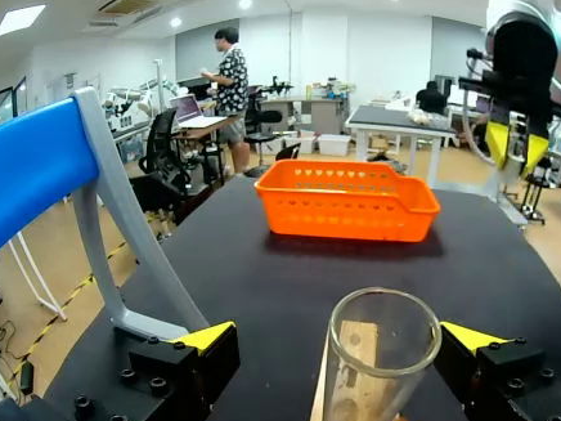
Input: I'd like the distance from the camera to the surface at (x=245, y=8). (in metres)
Output: approx. 3.98 m
Input: Could you check if the surface at (x=107, y=245) is closer to the camera than 1 m? Return a boolean.
Output: false
Input: Guess how far the surface at (x=273, y=3) is from the lens. (in metres)
Output: approx. 3.79 m
Input: I'm checking: the surface at (x=188, y=303) further than 0.1 m from the camera? Return a boolean.
Output: true
